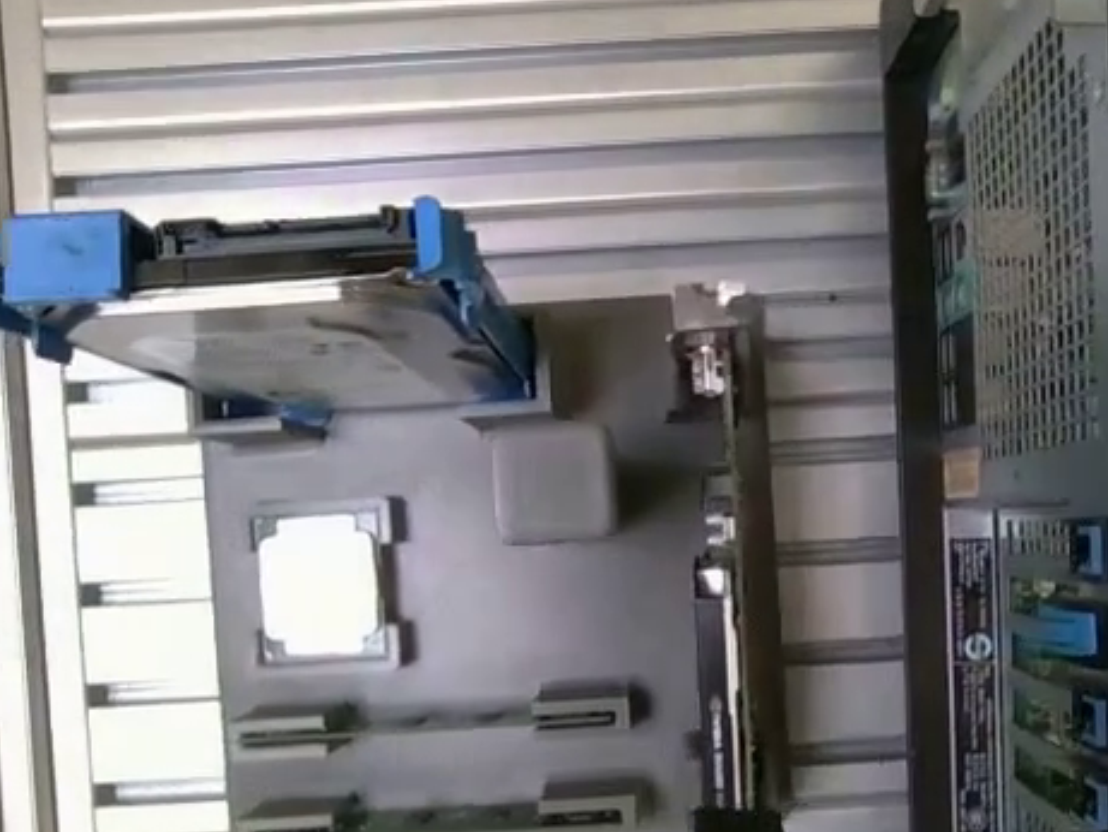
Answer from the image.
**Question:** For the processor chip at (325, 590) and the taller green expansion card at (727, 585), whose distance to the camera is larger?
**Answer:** the processor chip

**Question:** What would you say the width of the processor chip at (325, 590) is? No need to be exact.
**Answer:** 5 cm

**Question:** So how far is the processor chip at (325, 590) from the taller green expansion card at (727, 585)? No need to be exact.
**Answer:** 16 cm

